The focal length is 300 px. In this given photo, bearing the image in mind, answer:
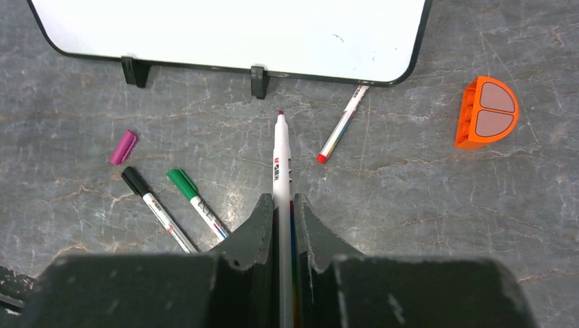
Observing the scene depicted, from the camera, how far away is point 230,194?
31.8cm

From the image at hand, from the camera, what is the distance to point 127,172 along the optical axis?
328mm

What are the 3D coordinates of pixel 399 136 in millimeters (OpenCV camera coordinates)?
(113, -28, 304)

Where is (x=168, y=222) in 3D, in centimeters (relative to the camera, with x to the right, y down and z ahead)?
(-12.7, 6.2, 31.2)

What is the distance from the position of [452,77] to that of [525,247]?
0.582ft

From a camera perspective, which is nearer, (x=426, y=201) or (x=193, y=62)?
(x=426, y=201)

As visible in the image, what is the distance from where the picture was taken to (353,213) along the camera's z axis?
0.297m

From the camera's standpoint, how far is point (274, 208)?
124 millimetres

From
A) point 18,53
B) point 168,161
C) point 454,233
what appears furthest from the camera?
point 18,53

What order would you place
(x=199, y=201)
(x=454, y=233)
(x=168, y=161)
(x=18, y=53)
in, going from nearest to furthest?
(x=454, y=233) < (x=199, y=201) < (x=168, y=161) < (x=18, y=53)

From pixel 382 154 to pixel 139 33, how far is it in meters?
0.288

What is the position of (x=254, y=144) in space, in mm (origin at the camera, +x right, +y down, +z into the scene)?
(-39, -22, 324)

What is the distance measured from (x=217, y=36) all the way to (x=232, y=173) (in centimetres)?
14.2

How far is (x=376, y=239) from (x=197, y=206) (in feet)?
0.608

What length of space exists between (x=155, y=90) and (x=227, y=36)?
0.121 m

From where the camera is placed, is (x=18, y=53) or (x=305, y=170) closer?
(x=305, y=170)

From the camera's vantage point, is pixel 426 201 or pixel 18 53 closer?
pixel 426 201

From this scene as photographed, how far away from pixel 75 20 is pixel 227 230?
28.8 cm

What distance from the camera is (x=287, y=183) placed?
15.1 centimetres

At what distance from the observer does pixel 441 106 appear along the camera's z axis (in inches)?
11.96

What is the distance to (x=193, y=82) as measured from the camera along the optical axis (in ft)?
1.144

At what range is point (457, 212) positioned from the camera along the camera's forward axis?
0.284 meters

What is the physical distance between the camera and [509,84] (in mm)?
298
